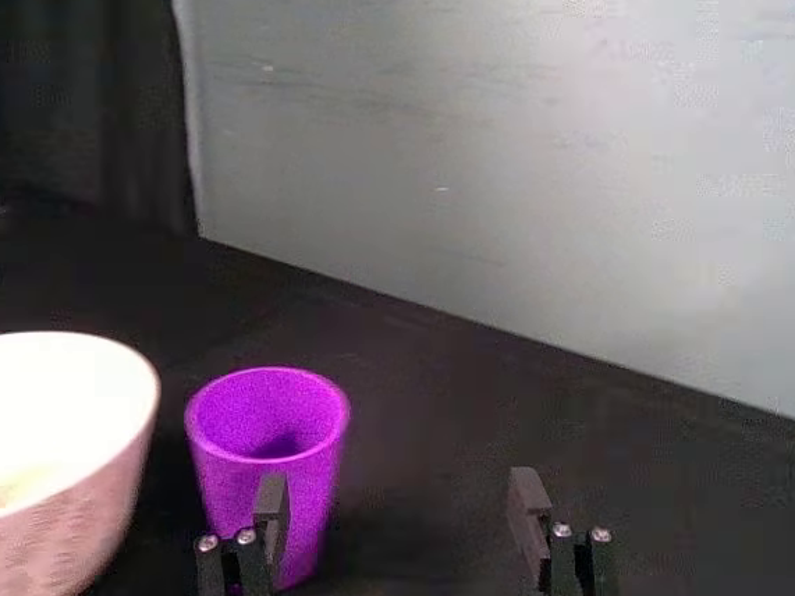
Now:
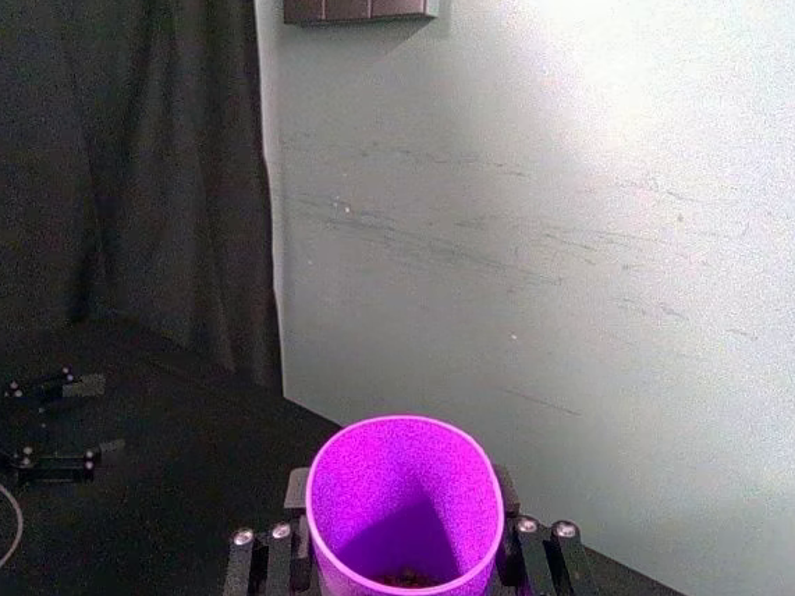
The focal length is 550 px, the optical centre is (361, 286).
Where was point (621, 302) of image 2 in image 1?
[546, 139]
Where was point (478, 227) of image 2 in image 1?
[404, 73]
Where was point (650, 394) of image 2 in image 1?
[573, 233]
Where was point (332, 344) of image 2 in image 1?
[254, 222]
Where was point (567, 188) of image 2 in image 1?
[495, 20]
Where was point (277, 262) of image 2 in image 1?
[193, 136]
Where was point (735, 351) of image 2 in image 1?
[652, 178]
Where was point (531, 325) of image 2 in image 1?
[458, 174]
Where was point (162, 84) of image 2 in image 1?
out of view
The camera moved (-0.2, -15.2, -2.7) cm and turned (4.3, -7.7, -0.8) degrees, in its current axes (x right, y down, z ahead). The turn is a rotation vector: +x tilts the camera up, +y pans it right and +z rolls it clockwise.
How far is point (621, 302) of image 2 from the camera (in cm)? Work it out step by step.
Match in image 1: (546, 139)
Lens distortion: small
With the camera's turn undone = (546, 139) rotated by (-4.3, 7.7, 0.8) degrees = (630, 179)
Disparity in y = 179 - 302 = -123 px
Pixels from centre = 179 - 286 = -107 px
Depth = (focal length × move down - pixels from centre × move ahead) / disparity = (550 × (-15.2) - (-107) × (-2.7)) / (-123) = (-8360 - 288.9) / (-123) = -8648.9 / (-123) = 70.3 cm
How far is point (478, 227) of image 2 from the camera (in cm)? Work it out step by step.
Match in image 1: (404, 73)
Lens distortion: small
With the camera's turn undone = (404, 73) rotated by (-4.3, 7.7, 0.8) degrees = (480, 117)
Disparity in y = 117 - 227 = -110 px
Pixels from centre = 117 - 286 = -169 px
Depth = (focal length × move down - pixels from centre × move ahead) / disparity = (550 × (-15.2) - (-169) × (-2.7)) / (-110) = (-8360 - 456.3) / (-110) = -8816.3 / (-110) = 80.1 cm
